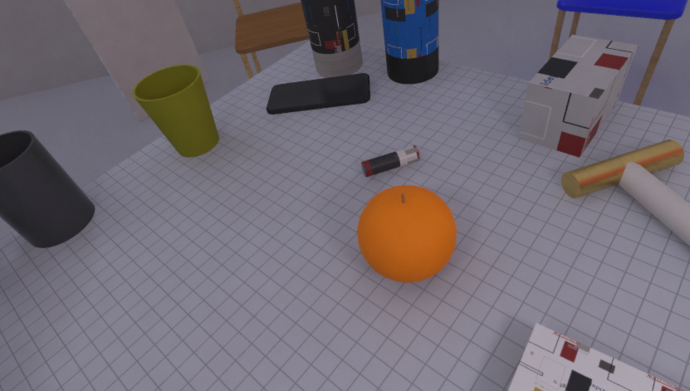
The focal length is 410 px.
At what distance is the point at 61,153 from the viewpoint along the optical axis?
2374 millimetres

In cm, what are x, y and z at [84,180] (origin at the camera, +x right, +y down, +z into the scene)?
(-136.5, -7.8, 215.2)

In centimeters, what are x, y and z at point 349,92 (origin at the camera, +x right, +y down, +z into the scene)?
(0.7, -14.7, 58.6)

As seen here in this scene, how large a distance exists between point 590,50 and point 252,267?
426mm

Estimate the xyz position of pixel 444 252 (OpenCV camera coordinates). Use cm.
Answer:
(7.9, 4.5, 32.4)

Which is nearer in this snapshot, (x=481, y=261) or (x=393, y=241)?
(x=393, y=241)

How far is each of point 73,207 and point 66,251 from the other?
0.164ft

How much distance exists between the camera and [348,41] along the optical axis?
23.72 inches

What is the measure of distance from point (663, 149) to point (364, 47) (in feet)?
1.489

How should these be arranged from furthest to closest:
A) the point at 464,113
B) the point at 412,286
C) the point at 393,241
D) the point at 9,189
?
the point at 464,113 → the point at 9,189 → the point at 412,286 → the point at 393,241

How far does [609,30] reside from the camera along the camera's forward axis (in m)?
2.371

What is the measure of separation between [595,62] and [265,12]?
2.042m

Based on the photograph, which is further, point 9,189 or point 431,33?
point 431,33

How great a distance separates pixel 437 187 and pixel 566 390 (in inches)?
8.94

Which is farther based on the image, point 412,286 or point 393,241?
point 412,286

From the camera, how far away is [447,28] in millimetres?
2707

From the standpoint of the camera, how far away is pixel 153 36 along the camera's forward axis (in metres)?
2.346

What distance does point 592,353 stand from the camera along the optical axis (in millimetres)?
274

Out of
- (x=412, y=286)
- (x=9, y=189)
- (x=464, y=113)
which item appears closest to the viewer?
(x=412, y=286)

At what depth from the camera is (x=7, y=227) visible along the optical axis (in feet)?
6.503

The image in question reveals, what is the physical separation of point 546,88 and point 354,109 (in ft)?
0.807

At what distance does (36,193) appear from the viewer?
431mm

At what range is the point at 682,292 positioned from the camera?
31.9 centimetres
